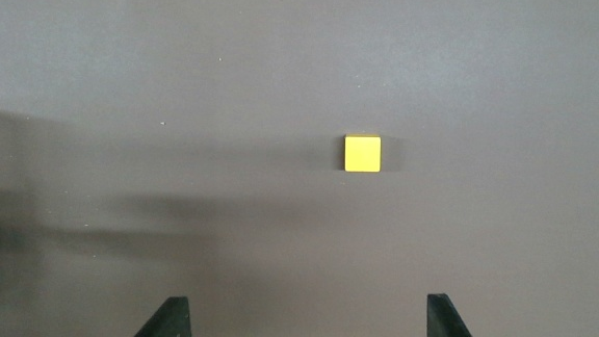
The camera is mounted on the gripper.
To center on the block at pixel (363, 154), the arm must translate right.
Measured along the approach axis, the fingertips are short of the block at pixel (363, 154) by 0.417 m.
